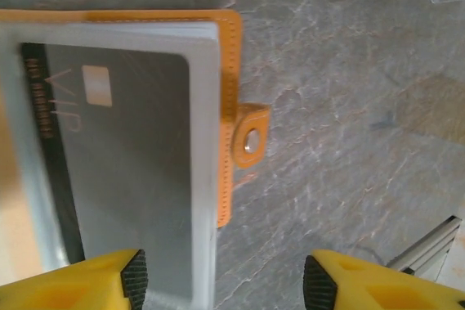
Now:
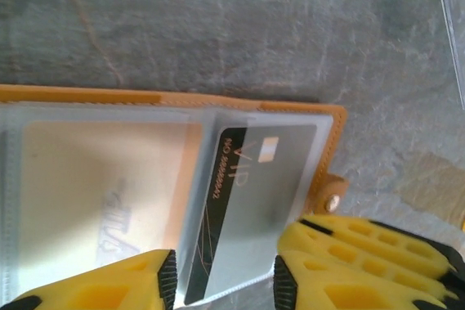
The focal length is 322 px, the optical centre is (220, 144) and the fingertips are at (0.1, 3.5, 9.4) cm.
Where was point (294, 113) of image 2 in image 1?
[147, 23]
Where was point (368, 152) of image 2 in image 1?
[305, 68]
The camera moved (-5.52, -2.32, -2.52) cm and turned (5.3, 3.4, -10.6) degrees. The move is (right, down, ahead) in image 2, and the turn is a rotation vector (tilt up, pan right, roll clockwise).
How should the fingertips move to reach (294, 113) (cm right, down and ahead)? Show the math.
Same point in image 1: (147, 23)
Lens distortion: small
Without the rotation = (147, 23) rotated by (-5.3, -3.4, 10.6) degrees = (150, 42)
Shift in x = 150 - 294 = -144 px
Pixels from centre = 150 - 220 = -70 px
Depth = (focal length * move right - pixels from centre * move ahead) / shift = (322 * (-5.52) - (-70) * (-2.52)) / (-144) = (-1777.44 - 176.4) / (-144) = -1953.84 / (-144) = 13.6 cm
Right of the camera = (x - centre x) * depth / focal length = (294 - 220) * 13.6 / 322 = 3.1 cm
Down from the camera = (y - centre y) * depth / focal length = (113 - 144) * 13.6 / 322 = -1.3 cm
Offset = (right, down, depth) - fingertips = (3.1, -1.3, 13.6) - (0.1, 3.5, 9.4) = (3.0, -4.8, 4.2) cm
Would the fingertips close on that exact spot? no
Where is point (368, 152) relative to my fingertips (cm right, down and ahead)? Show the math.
Same point in image 1: (305, 68)
Lens distortion: small
Without the rotation = (305, 68) rotated by (-5.3, -3.4, 10.6) degrees = (293, 114)
Shift in x = 293 - 368 = -75 px
Pixels from centre = 293 - 220 = 73 px
Depth = (focal length * move right - pixels from centre * move ahead) / shift = (322 * (-5.52) - 73 * (-2.52)) / (-75) = (-1777.44 - (-183.96)) / (-75) = -1593.48 / (-75) = 21.2 cm
Right of the camera = (x - centre x) * depth / focal length = (368 - 220) * 21.2 / 322 = 9.7 cm
Down from the camera = (y - centre y) * depth / focal length = (152 - 144) * 21.2 / 322 = 0.5 cm
Offset = (right, down, depth) - fingertips = (9.7, 0.5, 21.2) - (0.1, 3.5, 9.4) = (9.6, -3.0, 11.8) cm
Would the fingertips close on that exact spot? no
